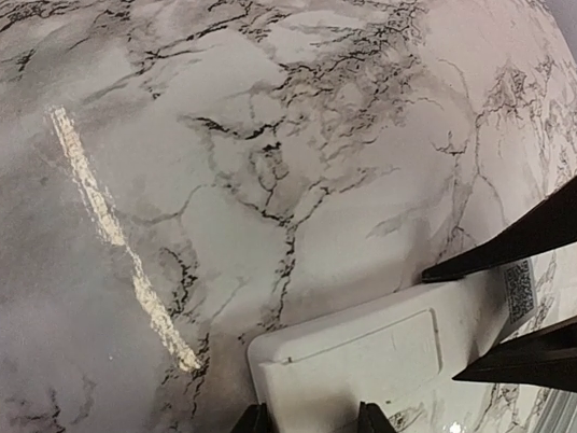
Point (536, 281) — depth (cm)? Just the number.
19.7
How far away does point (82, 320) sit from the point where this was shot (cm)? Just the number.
8.2
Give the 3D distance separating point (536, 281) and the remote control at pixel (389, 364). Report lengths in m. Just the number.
0.165
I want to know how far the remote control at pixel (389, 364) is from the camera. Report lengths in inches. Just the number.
3.9
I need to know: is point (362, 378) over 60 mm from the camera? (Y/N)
Y.
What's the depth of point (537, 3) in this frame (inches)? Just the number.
13.9
